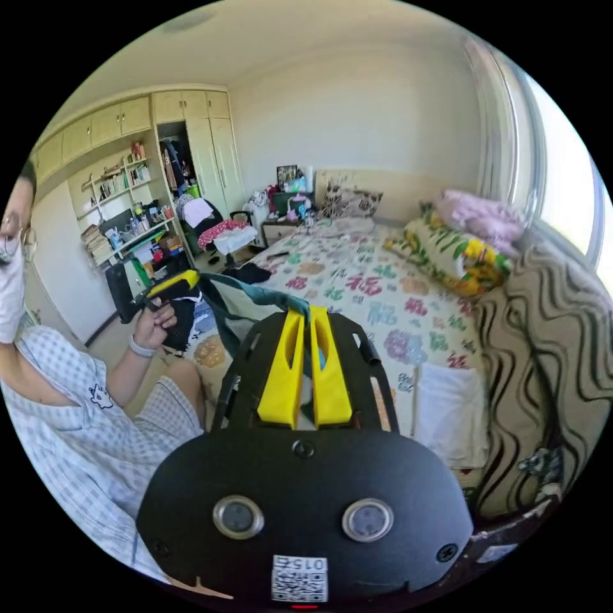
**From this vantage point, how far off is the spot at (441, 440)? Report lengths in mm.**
423 millimetres

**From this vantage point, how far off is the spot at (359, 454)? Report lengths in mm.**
43 millimetres

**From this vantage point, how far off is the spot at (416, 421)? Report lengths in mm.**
506 millimetres

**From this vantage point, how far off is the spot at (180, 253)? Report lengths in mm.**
2231 millimetres

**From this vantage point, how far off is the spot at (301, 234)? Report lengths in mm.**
1813 millimetres

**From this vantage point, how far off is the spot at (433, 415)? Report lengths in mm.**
495 millimetres

